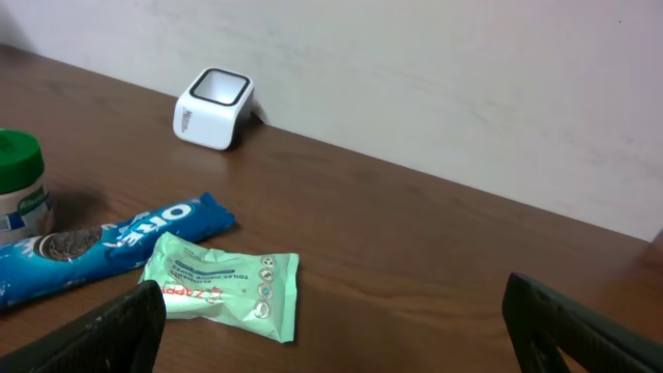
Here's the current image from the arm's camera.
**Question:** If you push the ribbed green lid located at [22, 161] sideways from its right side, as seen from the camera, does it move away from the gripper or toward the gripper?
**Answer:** Away from the gripper

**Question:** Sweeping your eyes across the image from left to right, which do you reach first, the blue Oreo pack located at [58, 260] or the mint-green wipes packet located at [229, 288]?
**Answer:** The blue Oreo pack

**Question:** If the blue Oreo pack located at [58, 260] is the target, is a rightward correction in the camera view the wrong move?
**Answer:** Yes

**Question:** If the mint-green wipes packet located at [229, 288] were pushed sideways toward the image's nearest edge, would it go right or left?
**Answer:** Left

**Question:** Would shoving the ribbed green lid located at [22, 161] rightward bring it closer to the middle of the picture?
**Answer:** Yes

